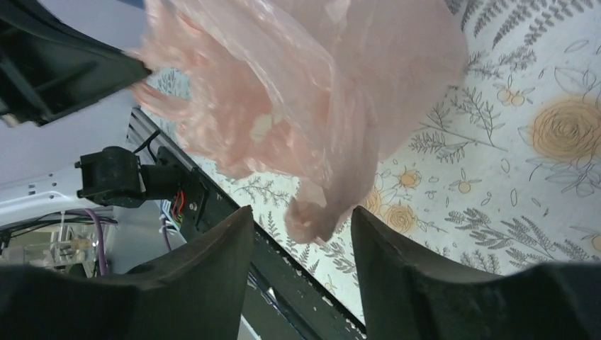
**Question:** How far in the gripper's pointing direction does the pink trash bag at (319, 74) lie beyond the fingertips?
**Answer:** About 2.2 inches

**Question:** Does the extended centerline of the gripper come within 0.79 inches of the pink trash bag? True or false?
**Answer:** False

